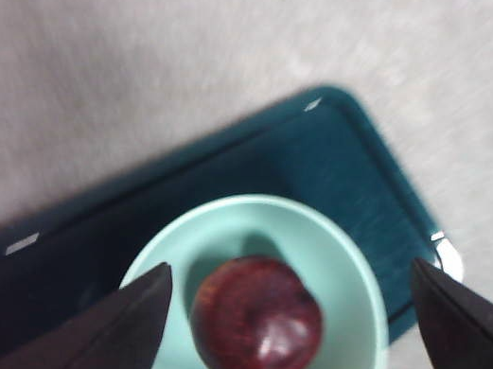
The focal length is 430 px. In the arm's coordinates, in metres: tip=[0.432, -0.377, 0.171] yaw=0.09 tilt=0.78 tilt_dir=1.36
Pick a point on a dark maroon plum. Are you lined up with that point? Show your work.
Dark maroon plum: at (255, 323)
Where the gripper would land if it went straight down: (245, 297)
Offset right in the image ≈ 0.005 m
Offset up in the image ≈ -0.011 m
Image right, in the arm's axes = (cos(yaw), sin(yaw)) = (cos(0.09), sin(0.09)) = (0.996, 0.090)
Image up, in the arm's axes = (-sin(yaw), cos(yaw)) = (-0.090, 0.996)
Move = offset right · image right + offset up · image up = 0.005 · (0.996, 0.090) + (-0.011) · (-0.090, 0.996) = (0.006, -0.011) m
New position = tip + move = (0.432, -0.377) + (0.006, -0.011) = (0.438, -0.388) m
Distance to move = √(0.006² + (-0.011)²) = 0.013 m
Lined up (within 0.02 m)? 0.013 < 0.02, so yes
